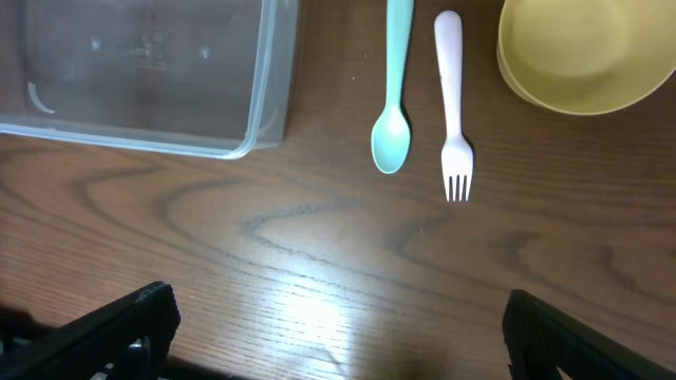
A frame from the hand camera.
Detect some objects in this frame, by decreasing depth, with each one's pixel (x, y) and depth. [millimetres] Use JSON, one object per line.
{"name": "clear plastic container", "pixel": [211, 78], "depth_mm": 323}
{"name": "teal plastic spoon", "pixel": [390, 137], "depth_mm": 297}
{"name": "white plastic fork", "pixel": [456, 153], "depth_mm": 288}
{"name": "yellow bowl", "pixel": [574, 57], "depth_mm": 273}

